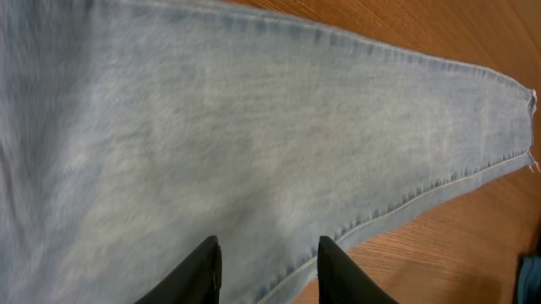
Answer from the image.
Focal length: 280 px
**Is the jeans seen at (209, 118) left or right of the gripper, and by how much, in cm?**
left by 3.9 cm

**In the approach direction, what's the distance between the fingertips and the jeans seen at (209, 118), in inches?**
approximately 3.9 in

